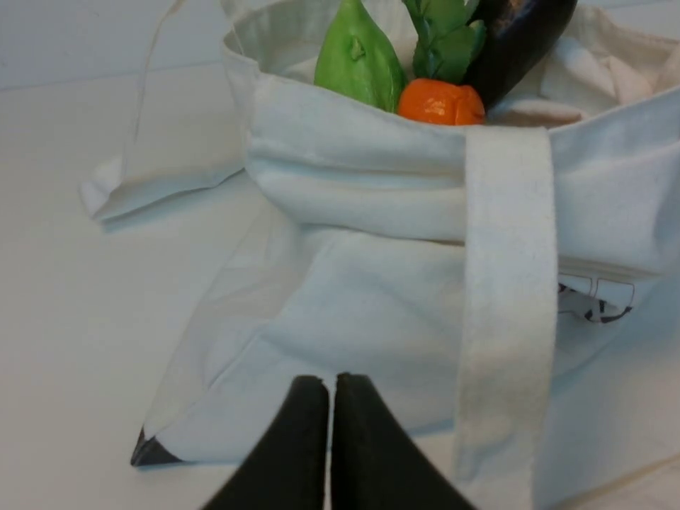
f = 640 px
what depth is the cloth bag at (399,283) at
[millimeters] Roughly is fine. Just the number.
213
Estimate the distance that separates the cloth bag at (399,283) and point (64,325). [millimeters] Roughly is fine. Just the number.
205
I need the depth offset of point (205,217) relative to point (354,336), please. [millimeters] Roughly is fine. Just the number.
165
Find which of point (64,325) and point (3,87) lies farther from the camera.
point (3,87)
Could you figure out which of point (547,354) and point (98,140) is farther away?
point (98,140)
Range to point (190,485)? [millimeters] Roughly is fine. Just the number.
262
